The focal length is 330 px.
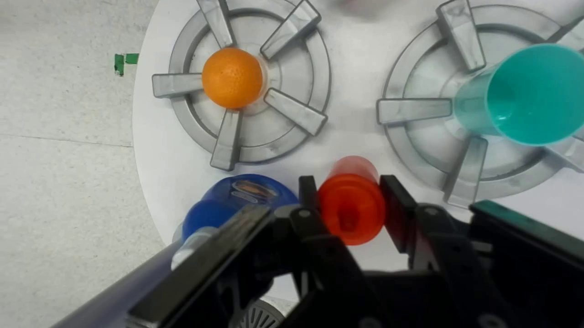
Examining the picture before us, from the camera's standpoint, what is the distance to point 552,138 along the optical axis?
0.17 m

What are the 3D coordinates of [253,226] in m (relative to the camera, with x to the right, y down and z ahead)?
(-0.013, 0.021, 0.116)

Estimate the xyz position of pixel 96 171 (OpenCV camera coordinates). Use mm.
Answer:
(-500, 19, 855)

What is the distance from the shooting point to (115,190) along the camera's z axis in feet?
2.79

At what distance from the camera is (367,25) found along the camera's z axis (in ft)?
0.84

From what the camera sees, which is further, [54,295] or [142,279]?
[54,295]

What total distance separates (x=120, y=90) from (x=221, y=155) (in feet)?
2.27

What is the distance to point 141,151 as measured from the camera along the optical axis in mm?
300

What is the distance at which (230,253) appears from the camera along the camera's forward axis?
102mm

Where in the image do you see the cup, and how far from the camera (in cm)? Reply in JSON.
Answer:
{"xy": [534, 95], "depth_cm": 19.0}

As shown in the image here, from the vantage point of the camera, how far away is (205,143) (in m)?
0.28

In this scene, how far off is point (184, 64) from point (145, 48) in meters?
0.05

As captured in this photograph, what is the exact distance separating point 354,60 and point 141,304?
22.7 centimetres

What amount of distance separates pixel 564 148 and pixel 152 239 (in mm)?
842

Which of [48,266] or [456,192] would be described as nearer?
[456,192]

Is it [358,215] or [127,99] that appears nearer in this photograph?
[358,215]

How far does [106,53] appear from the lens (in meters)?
0.82

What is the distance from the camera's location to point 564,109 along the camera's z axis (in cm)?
16.6
